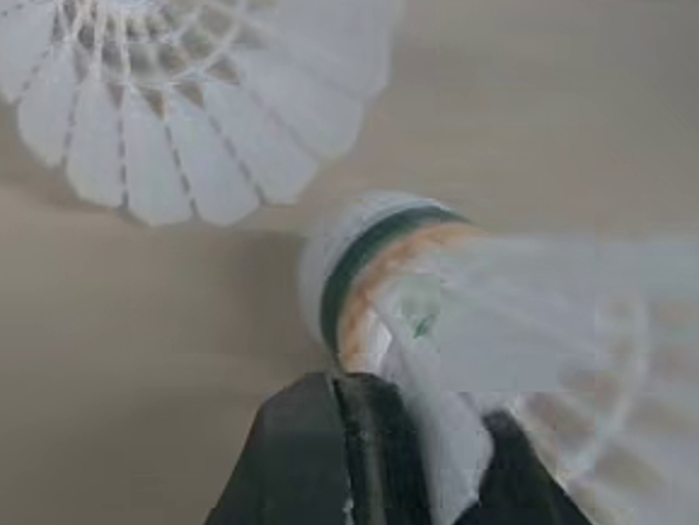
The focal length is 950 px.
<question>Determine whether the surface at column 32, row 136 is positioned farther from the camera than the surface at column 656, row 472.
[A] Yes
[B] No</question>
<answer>A</answer>
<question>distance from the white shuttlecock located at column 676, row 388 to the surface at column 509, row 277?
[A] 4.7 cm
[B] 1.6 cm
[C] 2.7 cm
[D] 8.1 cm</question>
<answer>C</answer>
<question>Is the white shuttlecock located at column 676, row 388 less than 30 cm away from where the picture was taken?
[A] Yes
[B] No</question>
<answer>A</answer>
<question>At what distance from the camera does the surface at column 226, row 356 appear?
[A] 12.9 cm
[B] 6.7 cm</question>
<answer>A</answer>
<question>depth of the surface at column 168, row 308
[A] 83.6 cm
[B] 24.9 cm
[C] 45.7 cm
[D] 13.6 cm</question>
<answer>D</answer>
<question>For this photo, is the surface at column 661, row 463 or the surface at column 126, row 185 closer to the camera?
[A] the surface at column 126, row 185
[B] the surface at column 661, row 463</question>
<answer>B</answer>
